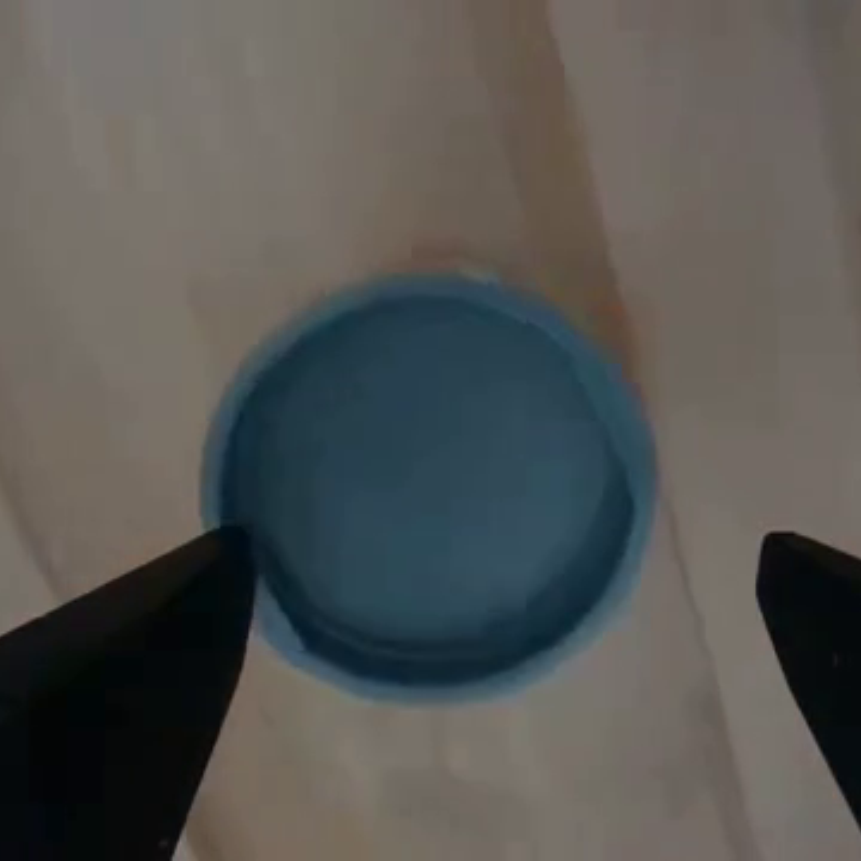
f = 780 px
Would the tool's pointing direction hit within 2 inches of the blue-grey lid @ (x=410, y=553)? Yep
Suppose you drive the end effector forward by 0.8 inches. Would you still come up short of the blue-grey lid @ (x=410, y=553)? Yep
